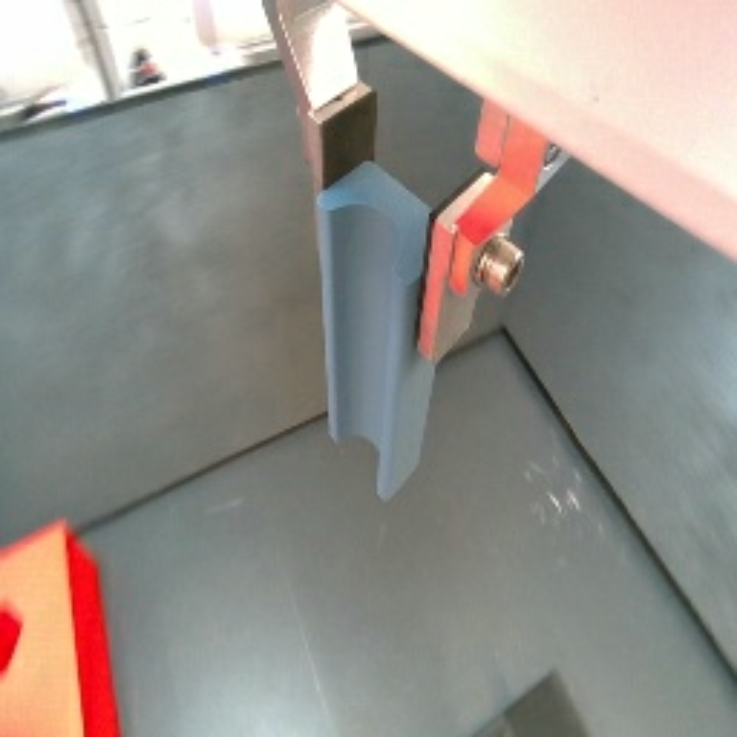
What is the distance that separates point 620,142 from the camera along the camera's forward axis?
0.064 metres

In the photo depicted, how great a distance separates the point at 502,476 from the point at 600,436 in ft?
0.270

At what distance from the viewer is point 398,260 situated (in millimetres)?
129

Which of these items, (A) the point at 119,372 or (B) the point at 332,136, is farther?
(A) the point at 119,372

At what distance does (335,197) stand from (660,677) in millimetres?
326

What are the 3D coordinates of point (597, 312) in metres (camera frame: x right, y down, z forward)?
(0.201, -0.038, 0.380)

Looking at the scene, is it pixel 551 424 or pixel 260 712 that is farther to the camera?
pixel 551 424

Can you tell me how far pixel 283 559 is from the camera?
332 millimetres

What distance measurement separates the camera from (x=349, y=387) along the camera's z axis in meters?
0.196

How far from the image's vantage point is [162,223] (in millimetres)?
329

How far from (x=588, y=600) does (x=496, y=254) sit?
28.8cm

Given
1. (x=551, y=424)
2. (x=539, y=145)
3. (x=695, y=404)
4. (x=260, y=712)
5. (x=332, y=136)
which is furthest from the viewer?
(x=551, y=424)

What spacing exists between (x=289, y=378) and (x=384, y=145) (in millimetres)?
166

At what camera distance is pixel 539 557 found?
336 mm

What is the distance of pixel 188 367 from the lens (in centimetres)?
34.5

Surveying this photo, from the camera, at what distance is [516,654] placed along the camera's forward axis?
304mm

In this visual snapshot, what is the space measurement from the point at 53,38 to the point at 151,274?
526 millimetres

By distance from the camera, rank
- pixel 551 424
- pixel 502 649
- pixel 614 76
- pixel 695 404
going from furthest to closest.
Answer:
pixel 551 424 → pixel 695 404 → pixel 502 649 → pixel 614 76

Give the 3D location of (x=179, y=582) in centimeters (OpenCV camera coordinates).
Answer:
(-13.0, 11.4, 32.3)

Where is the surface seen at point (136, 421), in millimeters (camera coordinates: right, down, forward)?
(-168, 28, 338)

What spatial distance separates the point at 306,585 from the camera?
1.062ft

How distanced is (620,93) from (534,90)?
13mm

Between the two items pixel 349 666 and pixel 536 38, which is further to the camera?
pixel 349 666
